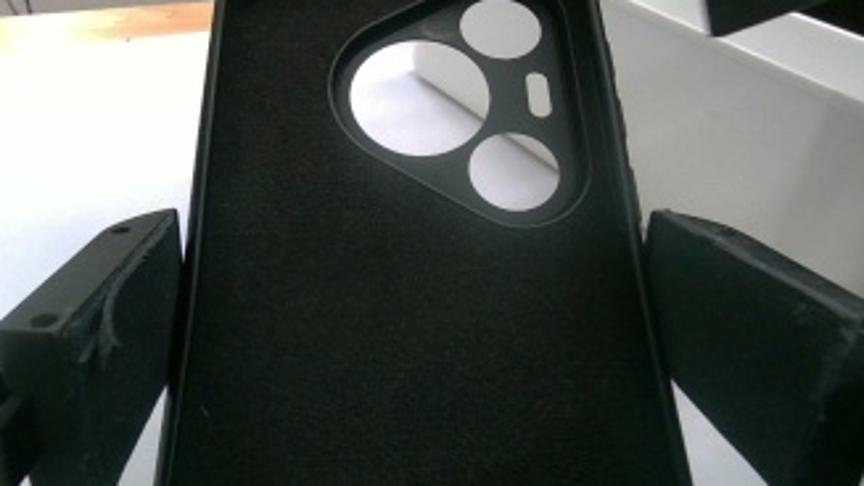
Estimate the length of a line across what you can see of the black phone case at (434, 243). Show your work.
Physical size ≈ 7.3 cm
Opposite edges: (188, 242), (637, 244)
Apparent size = sqrt((637 - 188)^2 + (244 - 242)^2) = 449 px
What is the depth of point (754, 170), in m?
0.231
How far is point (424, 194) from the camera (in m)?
0.099
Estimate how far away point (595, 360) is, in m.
0.085
